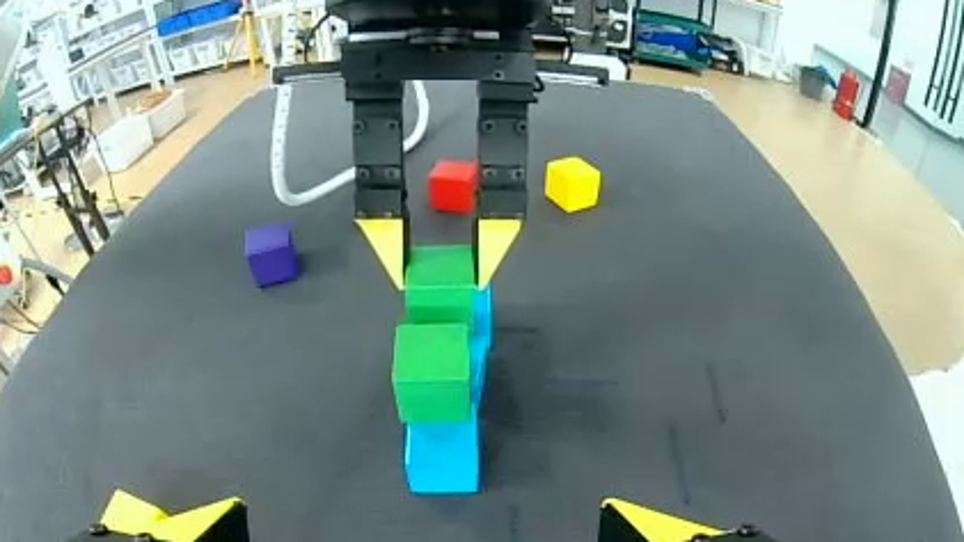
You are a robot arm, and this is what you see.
- If image x increased to the left instead, would the x of the green cube near (433, 353) minus the x of the purple cube near (271, 252) be negative or positive?
A: positive B: negative
- B: negative
- Does the yellow cube near (571, 184) miss out on being the more distant of it and the green cube near (433, 353) from the lens?
A: yes B: no
- B: no
- Setting something down next to the green cube near (433, 353) but not between the green cube near (433, 353) and the purple cube near (271, 252), which side of the green cube near (433, 353) should it go, left or right?
A: left B: right
- B: right
